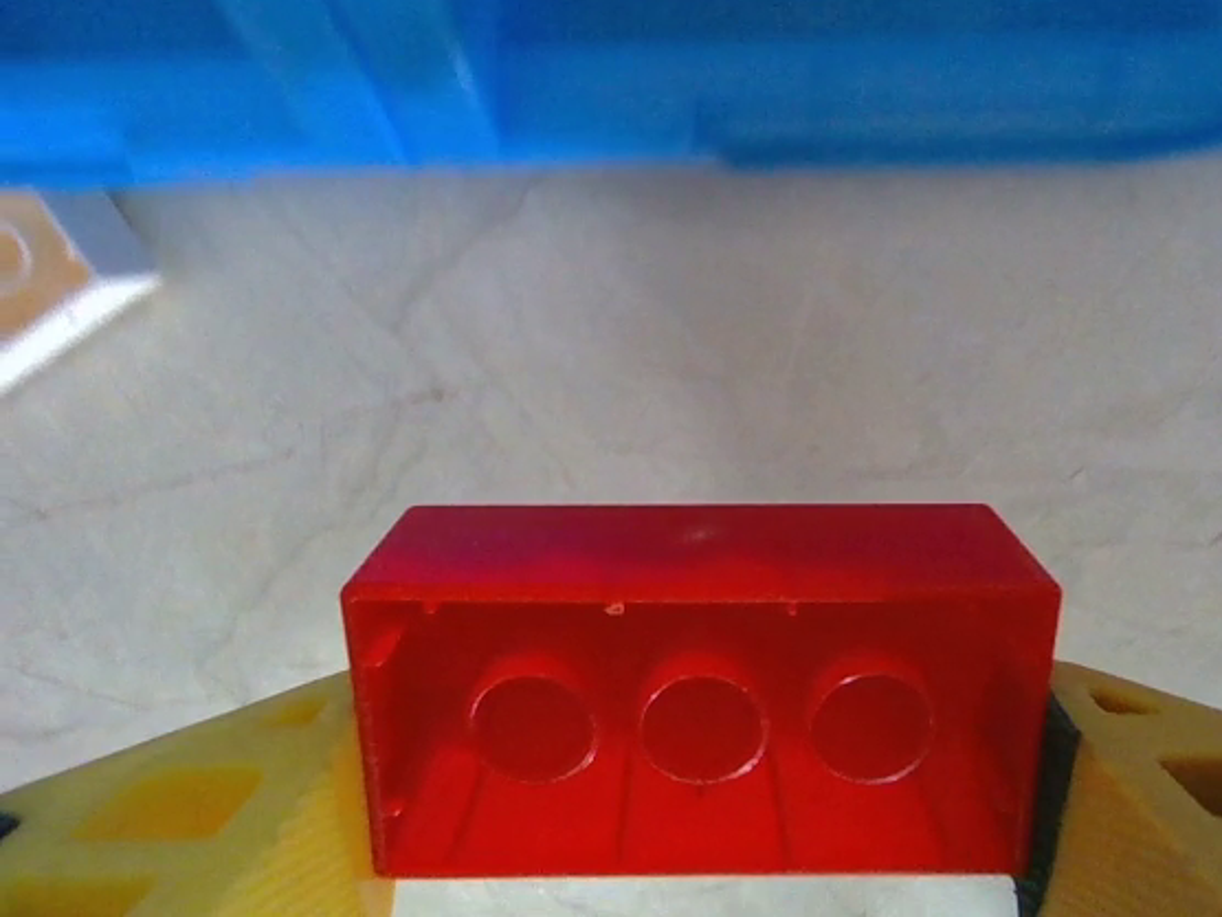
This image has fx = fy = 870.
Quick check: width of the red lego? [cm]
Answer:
3.5
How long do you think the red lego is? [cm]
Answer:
6.3
